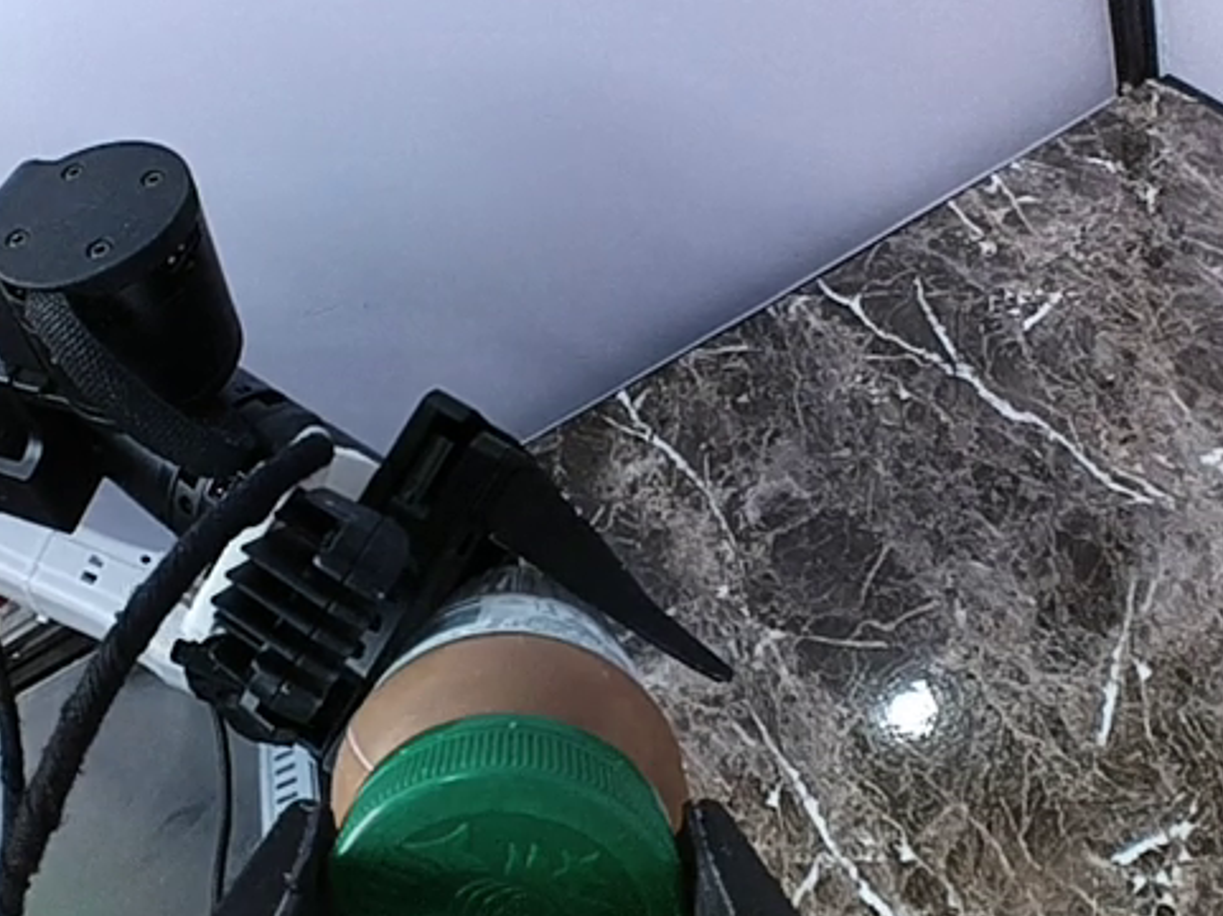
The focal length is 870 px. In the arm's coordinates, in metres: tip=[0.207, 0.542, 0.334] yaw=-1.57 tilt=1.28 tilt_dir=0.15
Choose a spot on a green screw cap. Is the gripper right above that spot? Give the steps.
Green screw cap: pixel (507, 876)
Where the gripper would land: (505, 844)
Offset right in the picture ≈ 0.005 m
Offset up in the picture ≈ -0.007 m
Picture right, in the arm's axes = (cos(yaw), sin(yaw)) = (cos(-1.57), sin(-1.57)) = (0.001, -1.000)
Picture up, in the arm's axes = (-sin(yaw), cos(yaw)) = (1.000, 0.001)
Move = offset right × picture right + offset up × picture up = 0.005 × (0.001, -1.000) + (-0.007) × (1.000, 0.001) = (-0.007, -0.005) m
Target = tip + move = (0.207, 0.542) + (-0.007, -0.005) = (0.200, 0.537) m
Length of the move = √((-0.007)² + (-0.005)²) = 0.009 m
Lined up (within 0.02 m)? 0.009 < 0.02, so yes
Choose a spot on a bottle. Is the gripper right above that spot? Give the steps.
Bottle: pixel (507, 800)
Where the gripper would land: (505, 844)
Offset right in the picture ≈ 0.007 m
Offset up in the picture ≈ 0.000 m
Picture right, in the arm's axes = (cos(yaw), sin(yaw)) = (cos(-1.57), sin(-1.57)) = (0.001, -1.000)
Picture up, in the arm's axes = (-sin(yaw), cos(yaw)) = (1.000, 0.001)
Move = offset right × picture right + offset up × picture up = 0.007 × (0.001, -1.000) + 0.000 × (1.000, 0.001) = (0.000, -0.007) m
Target = tip + move = (0.207, 0.542) + (0.000, -0.007) = (0.207, 0.535) m
Length of the move = √(0.000² + (-0.007)²) = 0.007 m
Lined up (within 0.02 m)? 0.007 < 0.02, so yes
